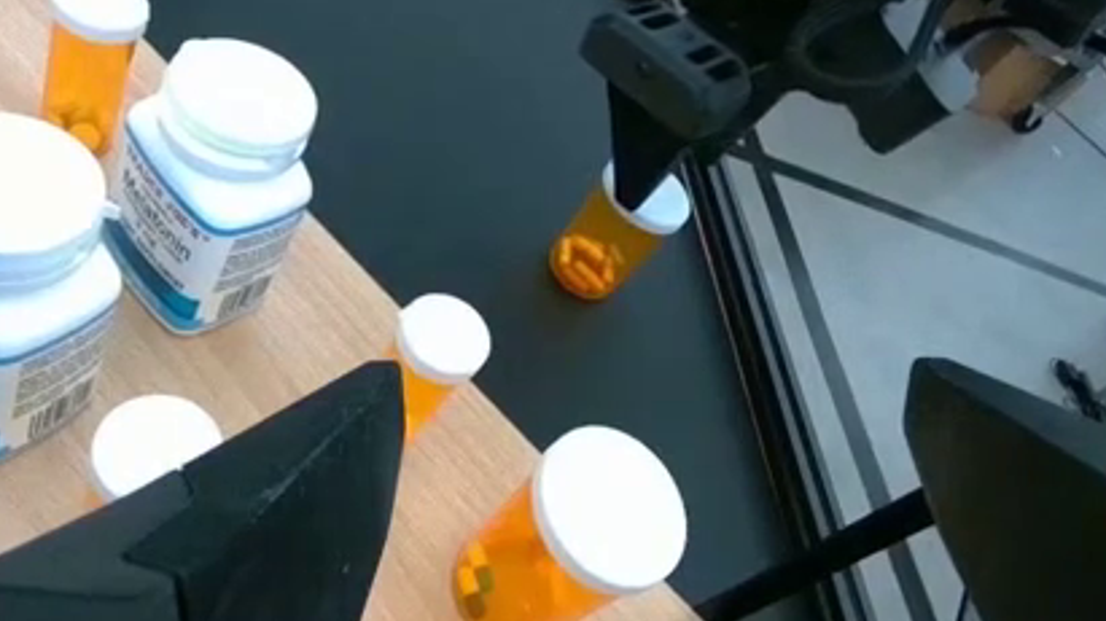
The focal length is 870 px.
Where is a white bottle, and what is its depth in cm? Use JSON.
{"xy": [208, 186], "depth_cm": 23.3}
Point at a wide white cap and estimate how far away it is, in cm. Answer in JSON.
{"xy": [154, 431], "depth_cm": 18.7}
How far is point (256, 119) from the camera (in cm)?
23.0
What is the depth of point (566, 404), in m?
0.393
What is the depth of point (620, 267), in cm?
42.4
